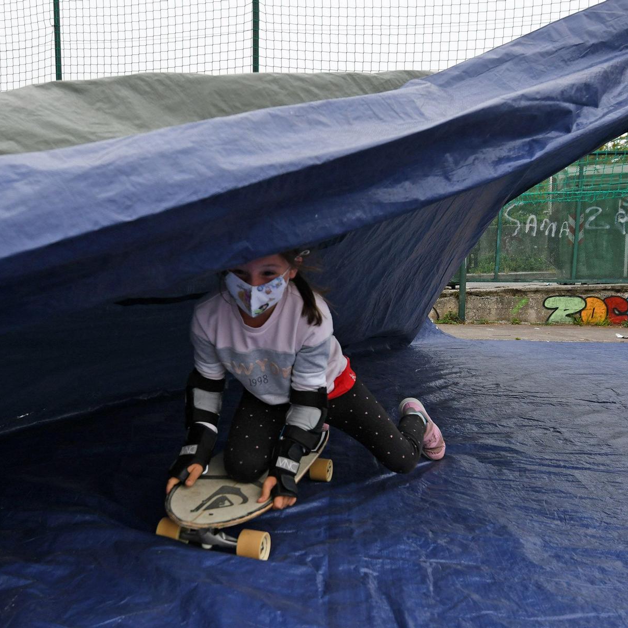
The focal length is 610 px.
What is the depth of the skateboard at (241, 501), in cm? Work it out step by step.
Endpoints: (159, 521), (329, 481)
True size ~ 36.7 cm
Apparent size = sqrt((329 - 159)**2 + (521 - 481)**2) = 175 px
Distance from the camera = focal length * true size / apparent size = 610 * 36.7 / 175 = 127.9 cm
